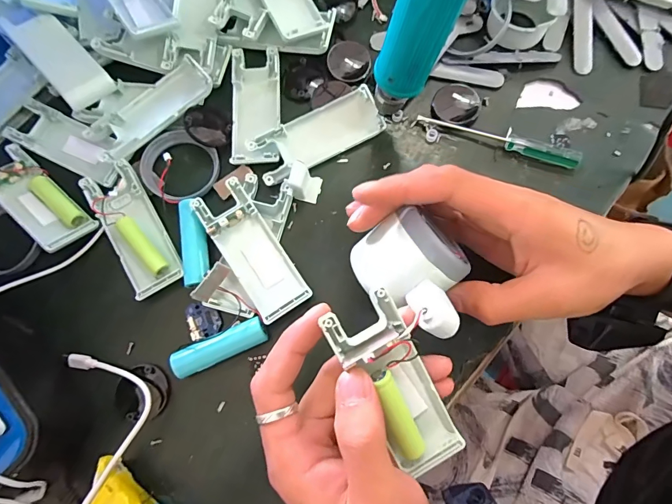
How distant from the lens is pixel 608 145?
31.2cm

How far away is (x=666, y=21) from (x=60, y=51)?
496 millimetres

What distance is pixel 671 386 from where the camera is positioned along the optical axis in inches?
16.64

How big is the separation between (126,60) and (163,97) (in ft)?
0.15

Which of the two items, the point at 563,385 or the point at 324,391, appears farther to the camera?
the point at 563,385

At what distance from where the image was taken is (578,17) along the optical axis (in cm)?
33.3

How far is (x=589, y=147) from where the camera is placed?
1.022ft

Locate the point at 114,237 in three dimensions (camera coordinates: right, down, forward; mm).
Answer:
(-167, -11, 304)

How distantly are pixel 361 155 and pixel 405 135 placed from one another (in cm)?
3.9

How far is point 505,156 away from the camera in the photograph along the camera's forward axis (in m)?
0.32

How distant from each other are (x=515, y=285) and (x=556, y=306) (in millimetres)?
24

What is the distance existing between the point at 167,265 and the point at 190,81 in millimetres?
152

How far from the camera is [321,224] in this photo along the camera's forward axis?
1.023 feet

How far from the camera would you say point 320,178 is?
319 millimetres

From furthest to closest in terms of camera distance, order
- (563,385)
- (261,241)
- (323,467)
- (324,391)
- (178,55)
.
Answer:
(563,385) → (178,55) → (261,241) → (324,391) → (323,467)

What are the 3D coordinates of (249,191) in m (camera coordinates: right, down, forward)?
(-0.067, -0.047, 0.309)

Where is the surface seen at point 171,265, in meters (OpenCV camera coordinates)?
(-0.123, 0.010, 0.301)

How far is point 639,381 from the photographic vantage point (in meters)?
0.42

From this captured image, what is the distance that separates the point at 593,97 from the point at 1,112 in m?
0.49

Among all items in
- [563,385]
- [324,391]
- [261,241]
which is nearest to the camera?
[324,391]

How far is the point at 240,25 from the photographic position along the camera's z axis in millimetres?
340

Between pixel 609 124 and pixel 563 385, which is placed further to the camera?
pixel 563 385
